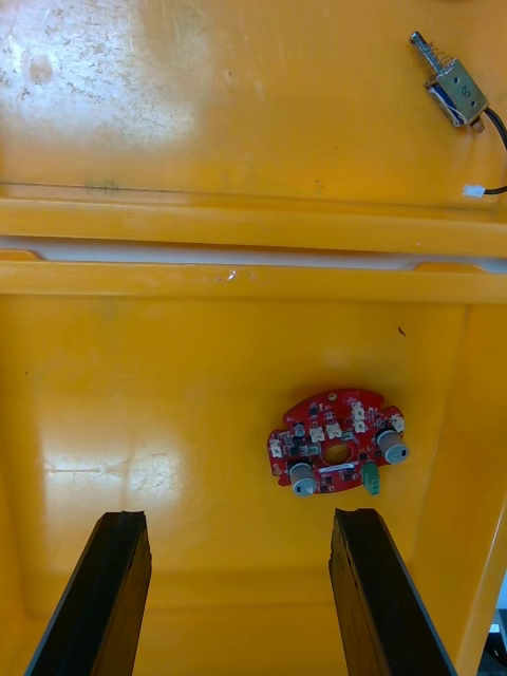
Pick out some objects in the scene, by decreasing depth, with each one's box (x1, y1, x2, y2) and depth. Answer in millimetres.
1. red circuit board: [267, 389, 405, 493]; 264 mm
2. yellow plastic bin: [0, 253, 507, 676]; 262 mm
3. yellow plastic bin: [0, 0, 507, 258]; 222 mm

